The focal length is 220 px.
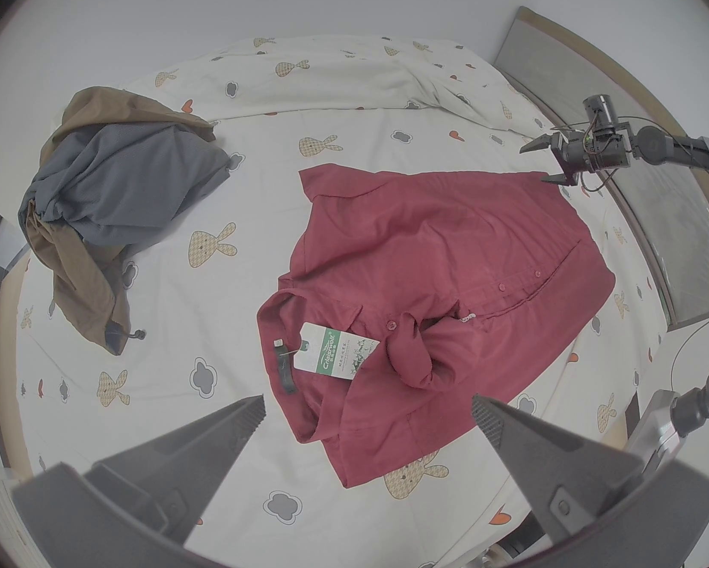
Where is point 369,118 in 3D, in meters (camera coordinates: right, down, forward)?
(0.029, -0.372, 0.431)

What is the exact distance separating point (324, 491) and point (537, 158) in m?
0.856

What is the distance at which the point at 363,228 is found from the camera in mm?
258

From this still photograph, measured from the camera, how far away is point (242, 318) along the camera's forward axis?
0.261 m

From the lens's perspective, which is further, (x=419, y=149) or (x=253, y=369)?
(x=419, y=149)

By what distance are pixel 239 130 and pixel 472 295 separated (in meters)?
0.555

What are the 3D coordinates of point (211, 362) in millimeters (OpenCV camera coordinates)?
(-177, 95, 237)

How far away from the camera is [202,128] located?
31.3 cm

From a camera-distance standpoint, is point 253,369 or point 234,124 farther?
point 234,124

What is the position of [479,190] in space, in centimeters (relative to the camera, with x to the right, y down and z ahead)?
(22.4, -17.0, 34.9)

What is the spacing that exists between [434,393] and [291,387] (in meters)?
0.161

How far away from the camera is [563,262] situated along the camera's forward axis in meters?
0.319

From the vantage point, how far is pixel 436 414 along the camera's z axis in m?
0.223

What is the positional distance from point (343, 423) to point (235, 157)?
0.467m

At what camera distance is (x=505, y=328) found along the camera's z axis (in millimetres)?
266

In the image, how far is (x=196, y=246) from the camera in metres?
0.291

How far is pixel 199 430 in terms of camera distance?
55mm

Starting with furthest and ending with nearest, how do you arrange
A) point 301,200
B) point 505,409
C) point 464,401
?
1. point 301,200
2. point 464,401
3. point 505,409

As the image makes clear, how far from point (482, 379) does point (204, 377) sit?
1.131 feet

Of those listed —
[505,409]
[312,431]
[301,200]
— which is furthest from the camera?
[301,200]

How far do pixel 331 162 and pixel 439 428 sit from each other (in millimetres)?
437

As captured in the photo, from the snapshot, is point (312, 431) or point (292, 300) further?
point (292, 300)

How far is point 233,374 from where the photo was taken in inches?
9.25
